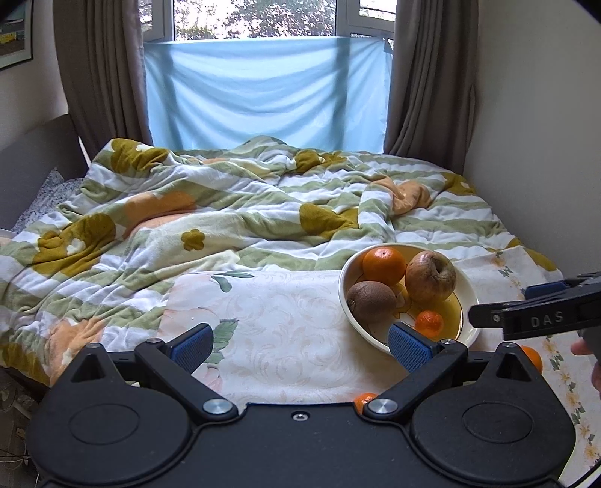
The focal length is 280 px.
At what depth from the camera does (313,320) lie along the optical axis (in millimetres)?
340

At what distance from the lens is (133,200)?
29.61 inches

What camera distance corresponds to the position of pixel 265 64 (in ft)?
3.733

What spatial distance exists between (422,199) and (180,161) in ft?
2.848

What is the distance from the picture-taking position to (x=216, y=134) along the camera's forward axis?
4.455 ft

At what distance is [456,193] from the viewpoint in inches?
38.64

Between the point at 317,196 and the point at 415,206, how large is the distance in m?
0.342

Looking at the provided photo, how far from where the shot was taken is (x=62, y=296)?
0.552m

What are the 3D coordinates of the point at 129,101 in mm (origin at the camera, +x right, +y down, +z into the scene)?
(-834, -785, 1005)

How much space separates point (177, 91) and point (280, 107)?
0.566 metres

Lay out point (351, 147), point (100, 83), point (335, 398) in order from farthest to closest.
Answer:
1. point (351, 147)
2. point (100, 83)
3. point (335, 398)

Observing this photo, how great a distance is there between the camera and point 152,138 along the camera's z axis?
49.98 inches

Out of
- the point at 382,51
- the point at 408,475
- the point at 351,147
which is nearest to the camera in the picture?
the point at 408,475

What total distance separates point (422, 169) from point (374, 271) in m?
1.000

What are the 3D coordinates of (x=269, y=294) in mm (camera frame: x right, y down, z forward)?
(-42, 43, 370)

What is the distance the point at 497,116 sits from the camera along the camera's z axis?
894 mm

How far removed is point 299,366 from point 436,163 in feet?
4.809

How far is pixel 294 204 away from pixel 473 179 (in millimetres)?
1019

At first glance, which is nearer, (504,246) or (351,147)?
(504,246)

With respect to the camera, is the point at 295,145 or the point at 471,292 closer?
the point at 471,292

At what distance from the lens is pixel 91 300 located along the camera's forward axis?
1.872ft

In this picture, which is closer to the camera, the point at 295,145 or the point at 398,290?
the point at 398,290

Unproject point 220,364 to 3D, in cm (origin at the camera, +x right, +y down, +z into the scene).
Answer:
(-8.9, 11.4, 29.0)
